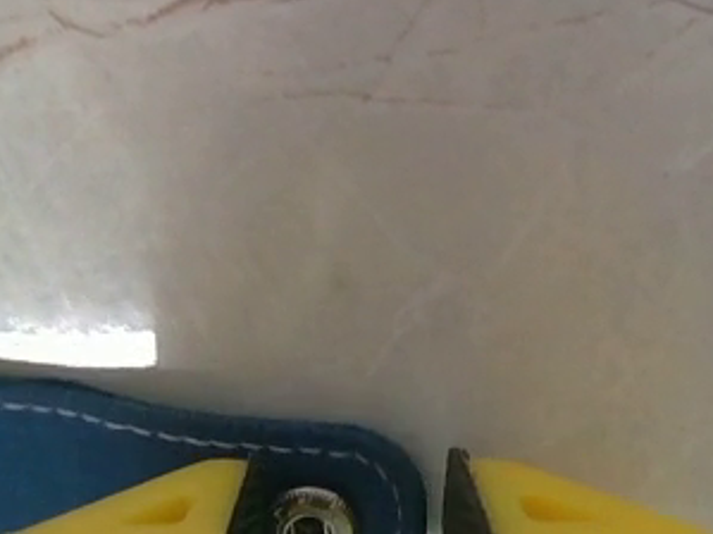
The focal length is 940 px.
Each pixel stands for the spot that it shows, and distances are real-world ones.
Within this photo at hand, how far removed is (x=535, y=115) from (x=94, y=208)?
43 mm

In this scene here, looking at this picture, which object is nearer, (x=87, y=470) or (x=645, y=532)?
(x=645, y=532)

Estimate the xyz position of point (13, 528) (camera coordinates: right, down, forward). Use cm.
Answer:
(-3.6, 2.7, 10.1)

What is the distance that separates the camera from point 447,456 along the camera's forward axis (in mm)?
97

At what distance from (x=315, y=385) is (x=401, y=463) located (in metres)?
0.012

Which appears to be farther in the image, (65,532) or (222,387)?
(222,387)

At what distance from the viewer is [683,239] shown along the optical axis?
0.279ft

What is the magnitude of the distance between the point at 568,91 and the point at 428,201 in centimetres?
1.6

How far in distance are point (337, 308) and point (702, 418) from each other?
36 mm

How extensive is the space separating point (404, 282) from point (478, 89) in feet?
0.065

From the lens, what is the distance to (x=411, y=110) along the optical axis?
83 mm

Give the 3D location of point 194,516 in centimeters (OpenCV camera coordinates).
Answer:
(-1.3, 2.0, 8.0)

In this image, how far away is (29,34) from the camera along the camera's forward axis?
8.4cm

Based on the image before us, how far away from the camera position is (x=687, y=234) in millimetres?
85

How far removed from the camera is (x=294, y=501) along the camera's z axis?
3.81 inches

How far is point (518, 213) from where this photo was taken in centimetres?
8.6

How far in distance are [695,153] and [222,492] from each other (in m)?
0.051

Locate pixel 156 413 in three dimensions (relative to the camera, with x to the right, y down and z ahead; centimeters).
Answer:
(-2.0, 1.5, 9.7)

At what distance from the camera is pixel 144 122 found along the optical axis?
87 millimetres

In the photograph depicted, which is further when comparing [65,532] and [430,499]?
[430,499]

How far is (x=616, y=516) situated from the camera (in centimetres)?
7.9
